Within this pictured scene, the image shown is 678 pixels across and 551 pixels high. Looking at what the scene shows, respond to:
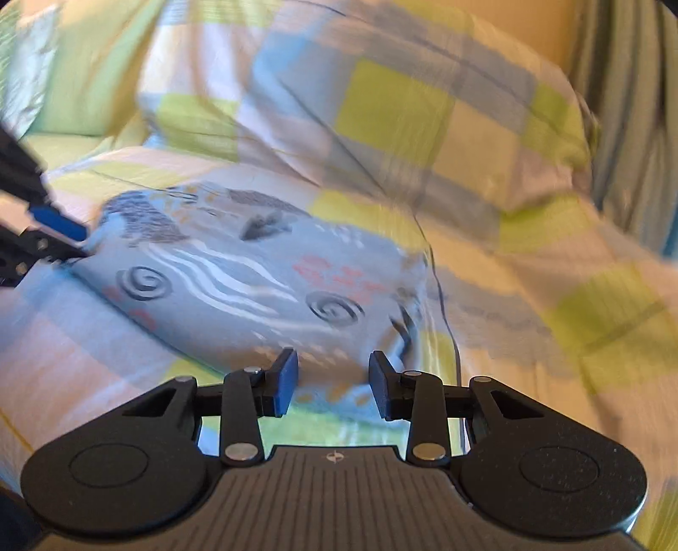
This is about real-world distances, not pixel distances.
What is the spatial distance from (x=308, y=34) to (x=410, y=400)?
0.544m

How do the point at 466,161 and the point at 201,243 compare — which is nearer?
the point at 201,243

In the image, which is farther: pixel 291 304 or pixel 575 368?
pixel 575 368

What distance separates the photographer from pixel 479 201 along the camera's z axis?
0.522m

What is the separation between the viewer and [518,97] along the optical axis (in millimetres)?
431

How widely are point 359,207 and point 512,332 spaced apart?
28.8 cm

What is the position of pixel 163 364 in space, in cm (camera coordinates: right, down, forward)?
(-9.3, 4.0, 14.8)

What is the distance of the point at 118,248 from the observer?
0.192 meters

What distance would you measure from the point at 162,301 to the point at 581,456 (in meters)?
0.207

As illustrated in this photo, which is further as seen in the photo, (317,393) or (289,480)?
(317,393)

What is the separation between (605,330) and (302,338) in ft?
1.114

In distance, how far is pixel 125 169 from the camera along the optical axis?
351 millimetres

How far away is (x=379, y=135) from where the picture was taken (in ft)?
1.567

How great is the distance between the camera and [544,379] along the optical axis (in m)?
0.233

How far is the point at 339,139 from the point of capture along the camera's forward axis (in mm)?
477

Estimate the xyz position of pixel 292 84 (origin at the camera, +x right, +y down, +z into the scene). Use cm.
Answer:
(-7.1, -32.8, 43.0)

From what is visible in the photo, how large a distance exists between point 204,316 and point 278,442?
0.087m

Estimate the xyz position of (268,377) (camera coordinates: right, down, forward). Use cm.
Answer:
(-2.2, 2.8, 9.7)

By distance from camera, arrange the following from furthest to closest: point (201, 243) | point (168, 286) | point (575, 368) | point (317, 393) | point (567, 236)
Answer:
point (567, 236) → point (575, 368) → point (201, 243) → point (168, 286) → point (317, 393)

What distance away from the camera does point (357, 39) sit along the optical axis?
402 mm

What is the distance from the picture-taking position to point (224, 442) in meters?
0.059

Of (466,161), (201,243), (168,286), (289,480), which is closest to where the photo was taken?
(289,480)

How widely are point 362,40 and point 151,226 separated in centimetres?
44.5
